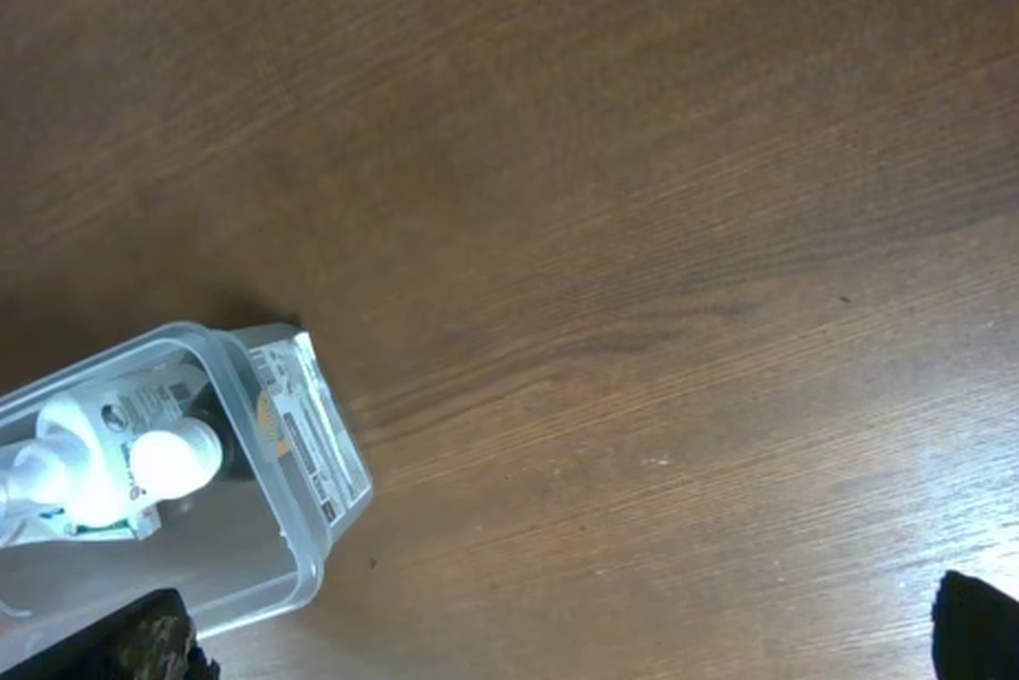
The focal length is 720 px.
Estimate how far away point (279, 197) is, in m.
0.379
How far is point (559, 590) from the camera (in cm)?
39.7
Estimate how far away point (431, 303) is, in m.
0.376
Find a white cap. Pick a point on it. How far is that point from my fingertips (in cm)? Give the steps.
Where the fingertips would meet: pixel (532, 629), depth ≈ 9.5 cm
White cap: pixel (175, 455), depth ≈ 28.5 cm
Forward = object depth - fingertip depth = 28.5 - 9.5 = 19.0 cm
Right of the fingertips ≈ -14.3 cm
Down from the fingertips ≈ 0.1 cm
Distance = sqrt(forward^2 + right^2 + down^2) = sqrt(19.0^2 + (-14.3)^2 + 0.1^2) = 23.8 cm
